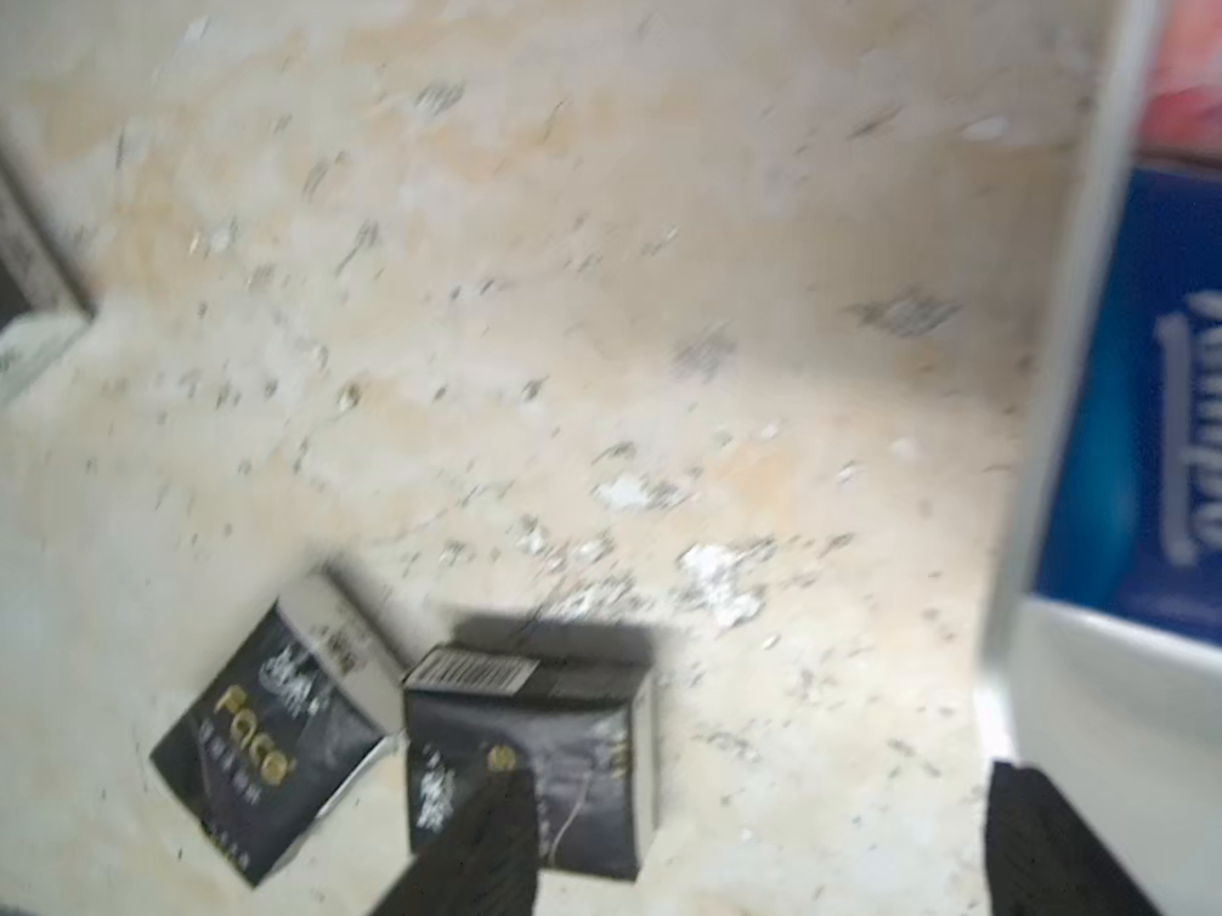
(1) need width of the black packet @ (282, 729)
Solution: 4.5 cm.
